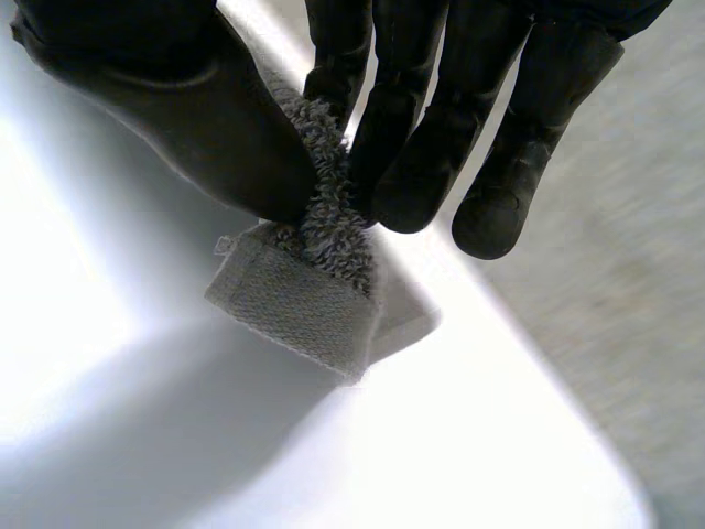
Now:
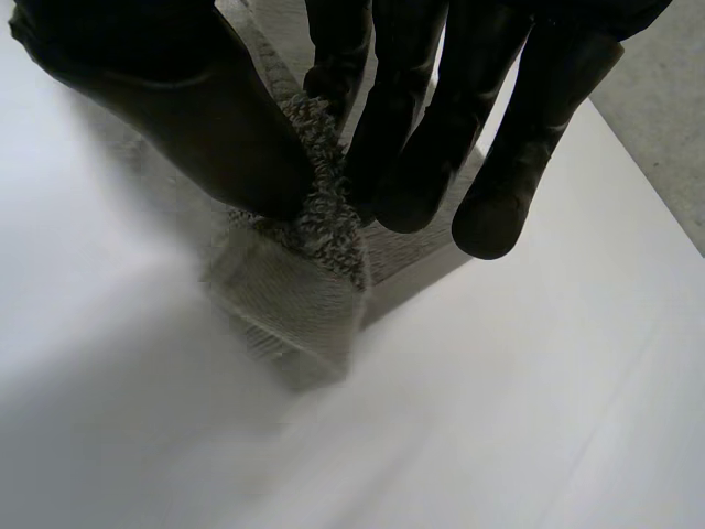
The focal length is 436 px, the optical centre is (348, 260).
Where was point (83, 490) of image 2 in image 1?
out of view
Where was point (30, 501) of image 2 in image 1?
out of view
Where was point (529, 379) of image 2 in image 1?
out of view
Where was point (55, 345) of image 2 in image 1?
out of view
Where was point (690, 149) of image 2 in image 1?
[561, 316]
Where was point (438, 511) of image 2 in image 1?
out of view
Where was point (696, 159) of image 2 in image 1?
[568, 326]
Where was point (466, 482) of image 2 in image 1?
out of view
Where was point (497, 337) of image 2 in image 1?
out of view
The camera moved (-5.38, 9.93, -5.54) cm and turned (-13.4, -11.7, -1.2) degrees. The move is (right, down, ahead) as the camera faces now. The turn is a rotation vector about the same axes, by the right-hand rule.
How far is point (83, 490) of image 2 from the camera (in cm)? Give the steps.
Same point in image 1: out of view, so can't triangulate
Estimated depth: about 16.1 cm
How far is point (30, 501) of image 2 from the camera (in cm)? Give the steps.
Same point in image 1: out of view, so can't triangulate
Estimated depth: about 15.5 cm
